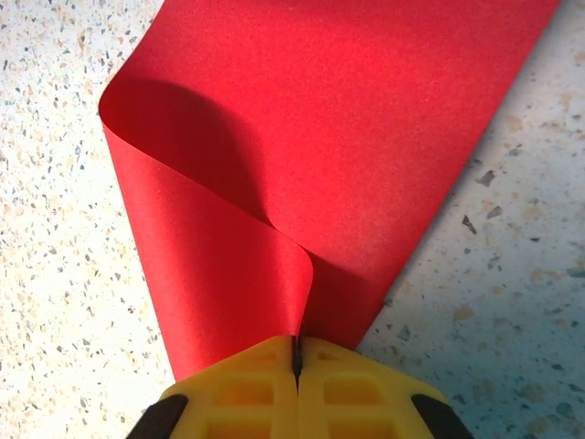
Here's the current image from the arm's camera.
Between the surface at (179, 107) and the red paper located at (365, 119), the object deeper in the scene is the surface at (179, 107).
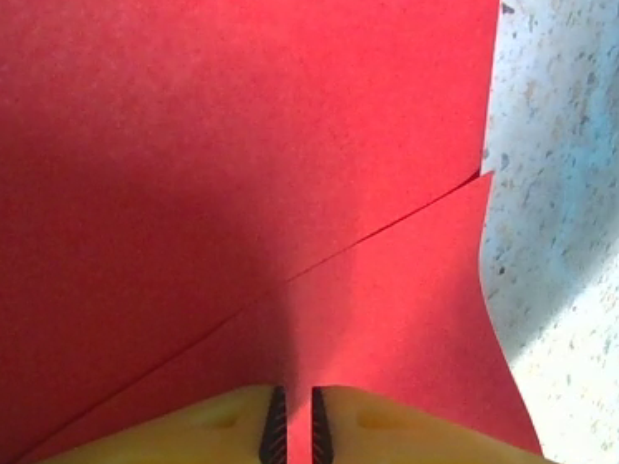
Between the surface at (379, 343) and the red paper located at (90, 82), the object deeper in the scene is the surface at (379, 343).
